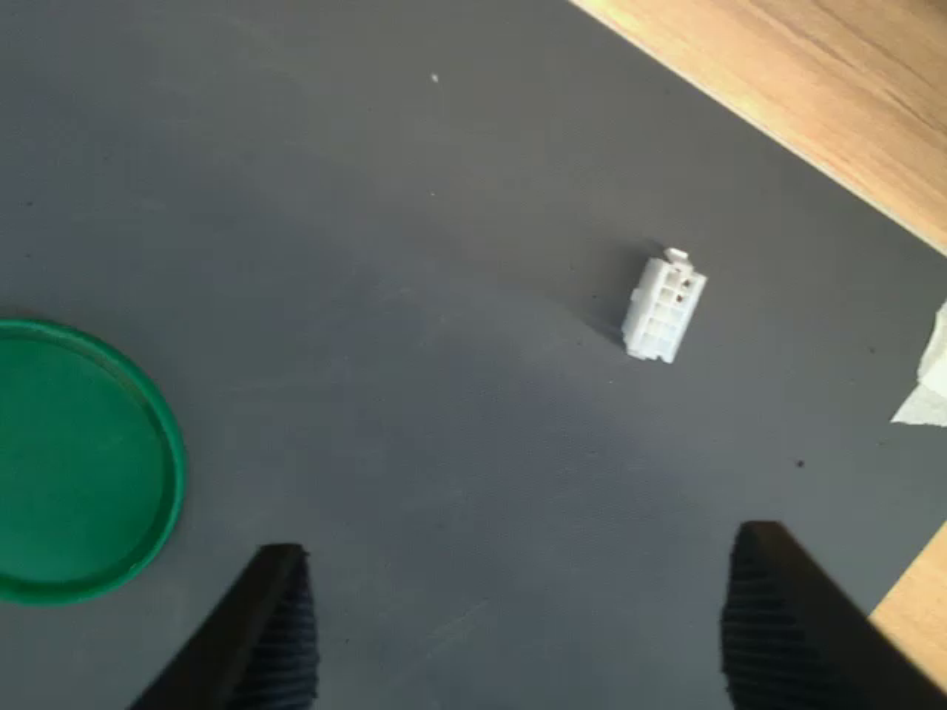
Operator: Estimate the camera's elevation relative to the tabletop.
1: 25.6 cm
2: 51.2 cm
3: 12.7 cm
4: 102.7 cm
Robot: 1
